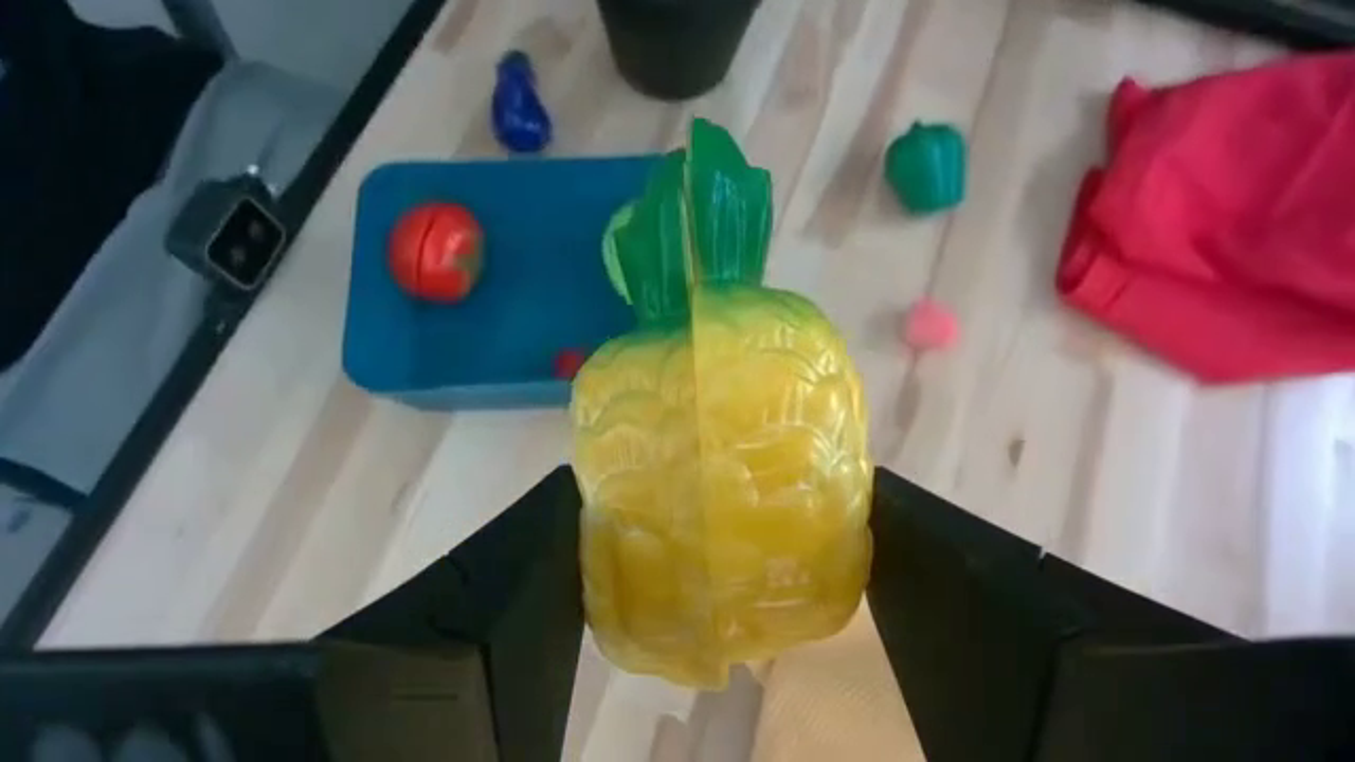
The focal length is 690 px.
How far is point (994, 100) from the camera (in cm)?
47.1
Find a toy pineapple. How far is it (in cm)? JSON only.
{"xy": [723, 462], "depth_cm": 8.6}
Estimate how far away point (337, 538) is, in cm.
36.6
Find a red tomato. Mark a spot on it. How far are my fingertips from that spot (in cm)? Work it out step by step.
Where the fingertips would meet: pixel (738, 496), depth: about 10.9 cm
Red tomato: pixel (439, 236), depth: about 36.4 cm
Ahead = object depth - fingertip depth = 36.4 - 10.9 = 25.5 cm
Right of the fingertips: about -13.3 cm
Down from the fingertips: about -9.3 cm
Straight-line distance = sqrt(ahead^2 + right^2 + down^2) = sqrt(25.5^2 + (-13.3)^2 + (-9.3)^2) = 30.2 cm
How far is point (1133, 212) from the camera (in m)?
0.416
